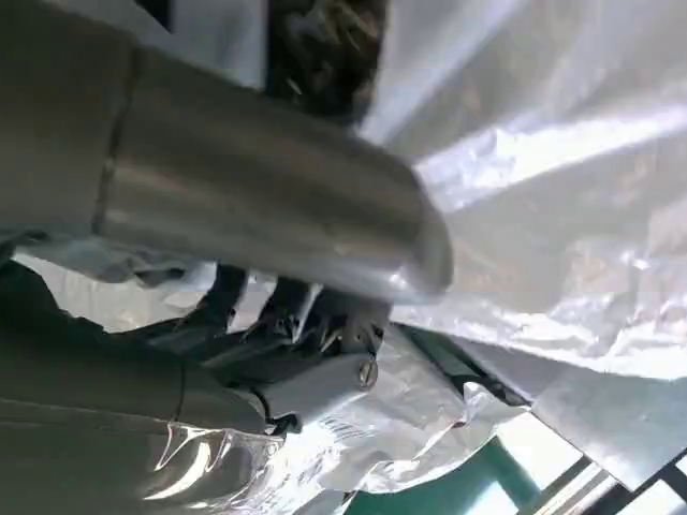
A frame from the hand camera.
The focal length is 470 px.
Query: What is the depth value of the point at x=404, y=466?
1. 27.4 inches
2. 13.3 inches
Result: 2.
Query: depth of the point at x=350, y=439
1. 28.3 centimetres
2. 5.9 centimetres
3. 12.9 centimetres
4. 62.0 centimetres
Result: 1.
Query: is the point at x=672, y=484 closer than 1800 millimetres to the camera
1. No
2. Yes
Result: 1.
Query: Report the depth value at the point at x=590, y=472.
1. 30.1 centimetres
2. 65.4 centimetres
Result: 2.
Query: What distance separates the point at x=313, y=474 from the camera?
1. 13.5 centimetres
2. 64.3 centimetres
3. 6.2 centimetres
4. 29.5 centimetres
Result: 4.
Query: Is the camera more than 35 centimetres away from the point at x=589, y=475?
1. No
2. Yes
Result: 2.
